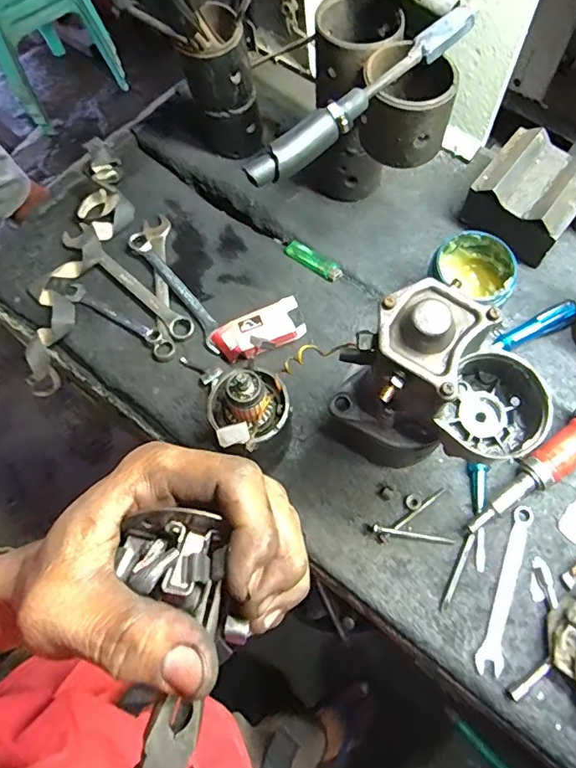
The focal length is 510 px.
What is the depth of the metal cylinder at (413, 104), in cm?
50.2
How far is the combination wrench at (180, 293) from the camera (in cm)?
63.7
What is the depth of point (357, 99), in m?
0.440
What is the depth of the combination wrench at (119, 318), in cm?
62.6
